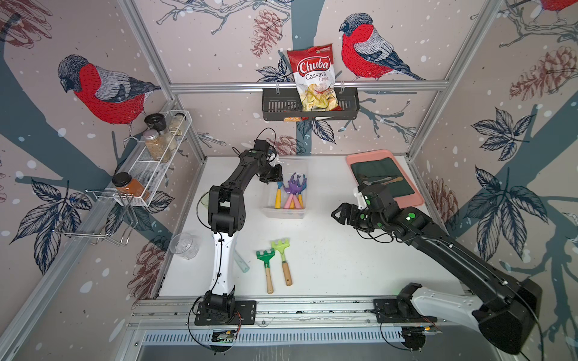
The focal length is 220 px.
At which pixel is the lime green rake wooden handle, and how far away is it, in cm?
(281, 246), 90.3 cm
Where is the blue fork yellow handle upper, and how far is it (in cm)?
(301, 189), 105.2 cm
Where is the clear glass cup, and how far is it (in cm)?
(184, 245), 89.5 cm
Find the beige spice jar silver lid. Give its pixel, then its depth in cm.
(158, 144), 73.0 cm
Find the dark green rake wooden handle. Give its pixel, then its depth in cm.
(266, 257), 86.9 cm
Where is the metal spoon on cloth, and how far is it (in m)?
(365, 182), 1.089 m
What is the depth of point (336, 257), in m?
0.870
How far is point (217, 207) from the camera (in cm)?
61.5
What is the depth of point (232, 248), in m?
0.644
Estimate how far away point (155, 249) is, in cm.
87.6
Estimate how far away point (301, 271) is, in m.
0.833
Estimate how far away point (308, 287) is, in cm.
79.8
